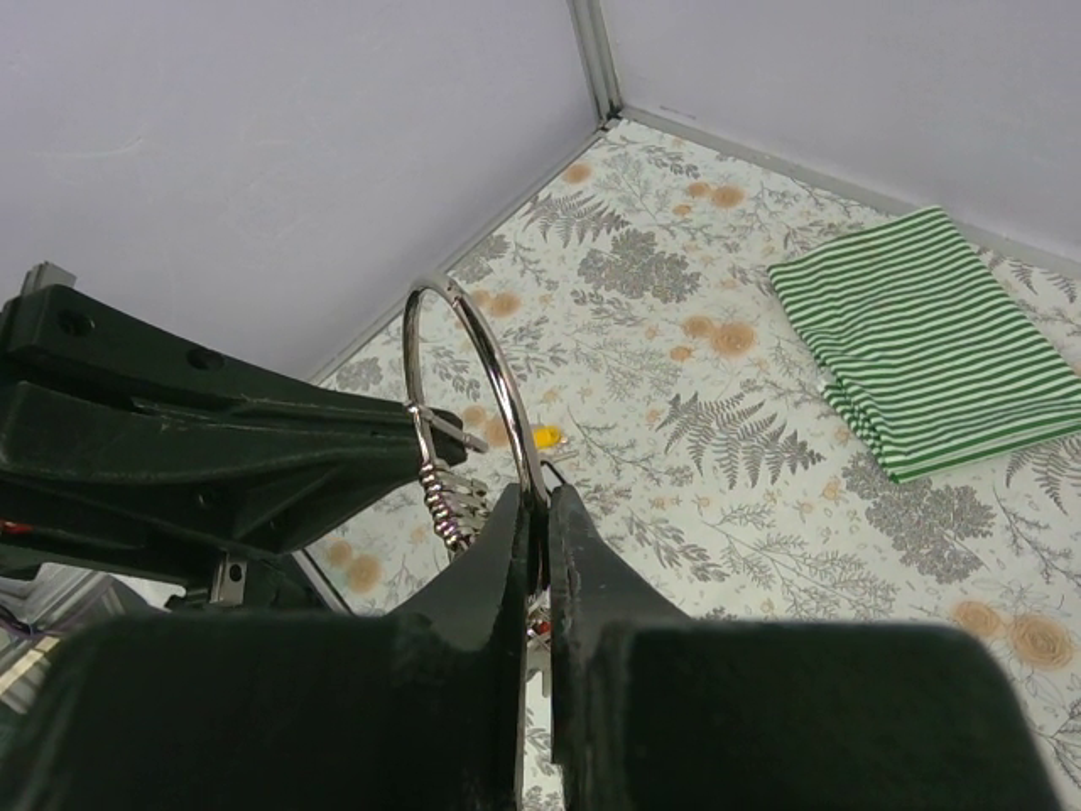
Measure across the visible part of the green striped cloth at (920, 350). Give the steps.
Actual size: about 19.7 cm
Endpoints: (824, 395), (1016, 306)
Size in the image = sqrt((1016 - 824)^2 + (395 - 306)^2) = 212 px
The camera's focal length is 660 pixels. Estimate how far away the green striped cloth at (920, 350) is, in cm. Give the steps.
Distance = focal length * actual size / size in the image = 660 * 19.7 / 212 = 61.3 cm
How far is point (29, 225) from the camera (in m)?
0.60
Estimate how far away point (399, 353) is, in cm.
81.9
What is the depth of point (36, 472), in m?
0.16
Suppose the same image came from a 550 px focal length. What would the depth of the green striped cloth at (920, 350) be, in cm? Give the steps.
Distance = focal length * actual size / size in the image = 550 * 19.7 / 212 = 51.1 cm
